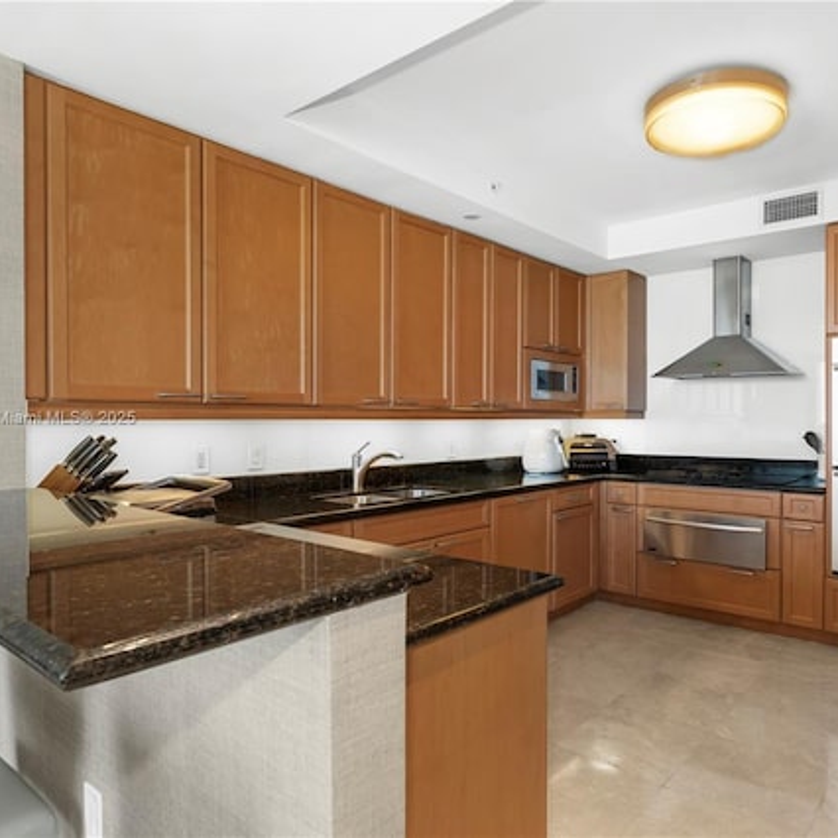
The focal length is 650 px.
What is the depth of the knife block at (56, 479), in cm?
202.6
